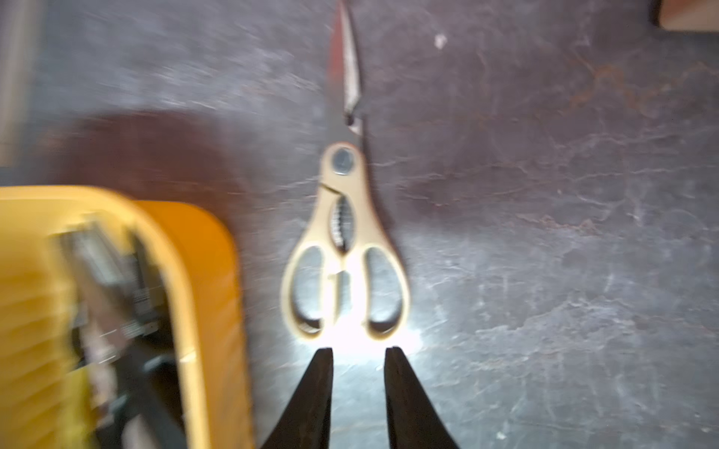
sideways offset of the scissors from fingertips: left by 0.4 in
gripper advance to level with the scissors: 3.7 in
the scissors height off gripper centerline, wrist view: up by 1.8 in
